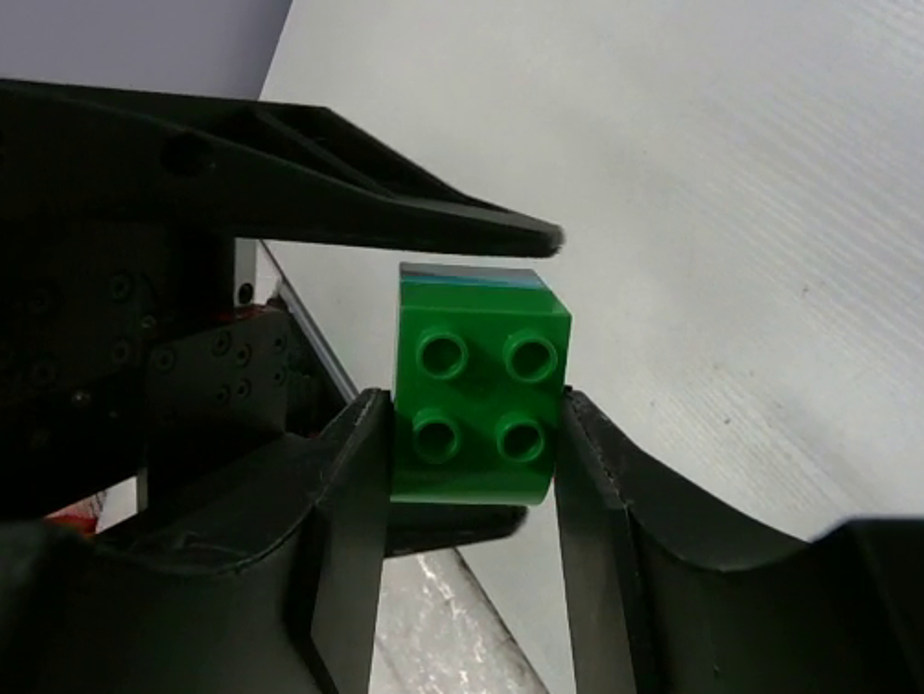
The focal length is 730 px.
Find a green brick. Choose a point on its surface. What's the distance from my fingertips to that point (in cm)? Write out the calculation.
Where the fingertips would meet: pixel (472, 404), depth ≈ 14.9 cm
Green brick: pixel (485, 332), depth ≈ 13.2 cm
Ahead = object depth - fingertip depth = 13.2 - 14.9 = -1.7 cm
Right of the fingertips ≈ 0.2 cm
Down from the fingertips ≈ -1.5 cm
Distance = √(ahead² + right² + down²) = √((-1.7)² + 0.2² + (-1.5)²) = 2.3 cm
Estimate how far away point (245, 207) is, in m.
0.136
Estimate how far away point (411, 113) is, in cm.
50.2
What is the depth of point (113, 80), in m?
0.633
